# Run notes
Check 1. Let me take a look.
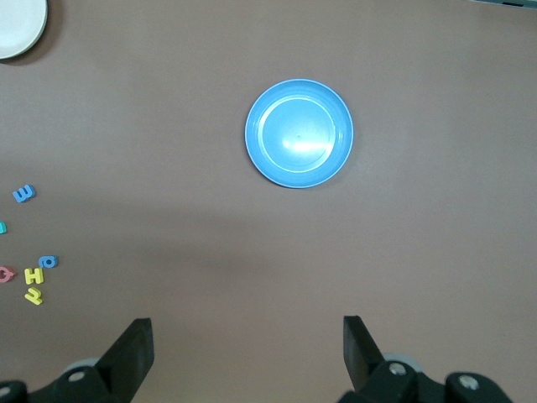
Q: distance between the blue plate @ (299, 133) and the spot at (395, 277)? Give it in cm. The segment joining the blue plate @ (299, 133) and the spot at (395, 277) has a length of 33.3 centimeters.
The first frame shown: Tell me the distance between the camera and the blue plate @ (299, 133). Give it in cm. The z-distance from the camera to the blue plate @ (299, 133) is 60.9 centimeters.
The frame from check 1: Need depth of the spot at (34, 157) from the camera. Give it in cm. The photo places the spot at (34, 157) at a depth of 63.5 centimeters.
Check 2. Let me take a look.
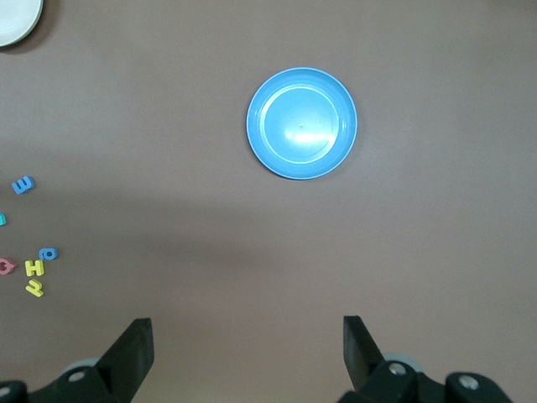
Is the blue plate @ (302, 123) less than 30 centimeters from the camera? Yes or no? no
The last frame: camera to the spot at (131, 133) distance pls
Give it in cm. The spot at (131, 133) appears at a camera distance of 61.5 centimeters.
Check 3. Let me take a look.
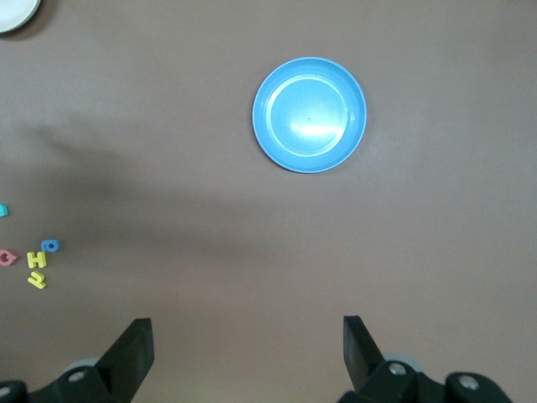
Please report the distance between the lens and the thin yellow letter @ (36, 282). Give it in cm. Relative to the camera, the thin yellow letter @ (36, 282) sits at a depth of 63.9 centimeters.
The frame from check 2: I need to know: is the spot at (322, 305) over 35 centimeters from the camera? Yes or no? yes
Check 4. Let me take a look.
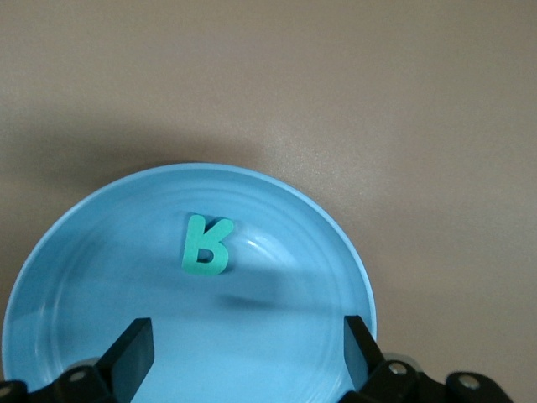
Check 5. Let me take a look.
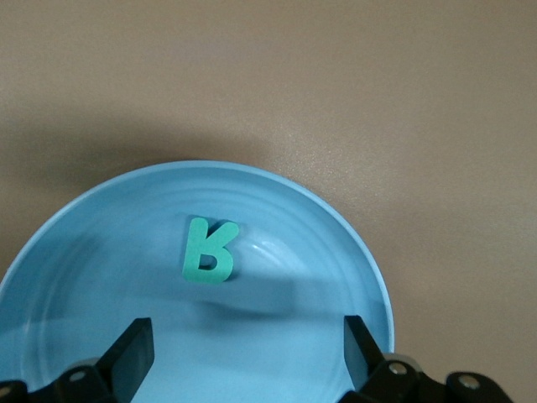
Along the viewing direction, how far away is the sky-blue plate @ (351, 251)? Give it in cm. The photo places the sky-blue plate @ (351, 251) at a depth of 16.8 centimeters.
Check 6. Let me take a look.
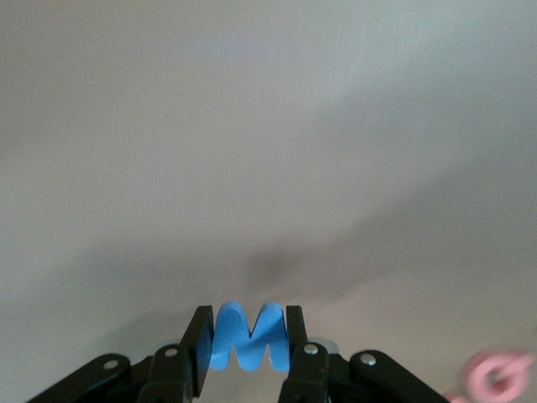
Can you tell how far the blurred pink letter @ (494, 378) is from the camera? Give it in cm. Along the camera's viewing axis, the blurred pink letter @ (494, 378) is 20.9 centimeters out.
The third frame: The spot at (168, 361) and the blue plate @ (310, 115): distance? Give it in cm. The spot at (168, 361) and the blue plate @ (310, 115) sit about 55.7 centimeters from each other.
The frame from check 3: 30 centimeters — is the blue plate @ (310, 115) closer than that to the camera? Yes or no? no
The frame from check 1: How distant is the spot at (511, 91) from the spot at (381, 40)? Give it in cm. The real-world distance between the spot at (381, 40) and the spot at (511, 91) is approximately 25.8 centimeters.
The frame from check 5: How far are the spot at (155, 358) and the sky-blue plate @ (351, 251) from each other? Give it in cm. distance from the spot at (155, 358) to the sky-blue plate @ (351, 251) is roughly 12.0 centimeters
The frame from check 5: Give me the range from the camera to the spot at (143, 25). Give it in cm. From where the picture was taken, the spot at (143, 25) is about 16.2 centimeters away.
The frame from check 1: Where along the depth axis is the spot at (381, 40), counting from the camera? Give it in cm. From where the picture was taken, the spot at (381, 40) is about 59.8 centimeters away.
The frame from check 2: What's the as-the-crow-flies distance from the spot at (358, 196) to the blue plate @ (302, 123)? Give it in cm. The real-world distance between the spot at (358, 196) and the blue plate @ (302, 123) is approximately 17.0 centimeters.
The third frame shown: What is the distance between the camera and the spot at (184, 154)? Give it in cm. From where the picture was taken, the spot at (184, 154) is about 60.4 centimeters away.
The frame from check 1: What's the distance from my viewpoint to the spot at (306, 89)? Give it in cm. The spot at (306, 89) is at a depth of 59.7 centimeters.
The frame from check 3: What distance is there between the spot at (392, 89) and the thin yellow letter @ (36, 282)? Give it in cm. Straight-line distance, the spot at (392, 89) to the thin yellow letter @ (36, 282): 77.3 centimeters.
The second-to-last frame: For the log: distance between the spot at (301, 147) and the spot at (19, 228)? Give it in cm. A string stretched from the spot at (301, 147) to the spot at (19, 228) would measure 15.1 centimeters.
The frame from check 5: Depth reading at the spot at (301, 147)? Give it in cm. The z-distance from the camera to the spot at (301, 147) is 17.9 centimeters.
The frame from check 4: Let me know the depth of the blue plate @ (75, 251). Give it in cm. Relative to the camera, the blue plate @ (75, 251) sits at a depth of 17.2 centimeters.
